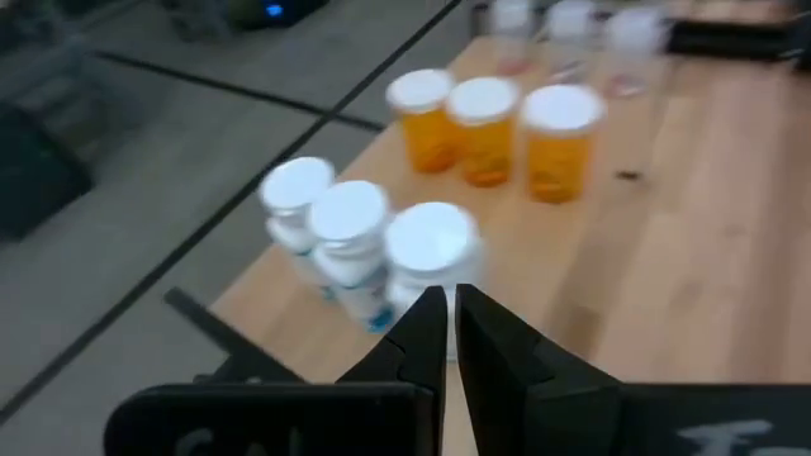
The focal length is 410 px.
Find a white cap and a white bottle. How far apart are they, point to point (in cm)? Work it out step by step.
White cap: pixel (483, 99), depth ~ 26.8 cm
White bottle: pixel (347, 221), depth ~ 19.2 cm
Difference across the image ~ 11.3 cm
Depth difference = 26.8 - 19.2 = 7.6 cm
Distance = sqrt(difference across the image**2 + depth difference**2) = sqrt(11.3**2 + 7.6**2) = 13.6 cm
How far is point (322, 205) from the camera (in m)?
0.201
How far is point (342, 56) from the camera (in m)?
2.412
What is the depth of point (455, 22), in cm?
243.3
